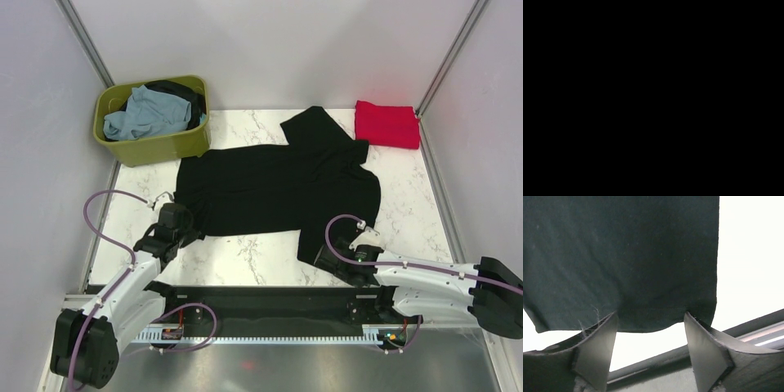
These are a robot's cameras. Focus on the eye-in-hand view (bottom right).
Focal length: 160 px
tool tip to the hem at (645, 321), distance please ~1.0cm
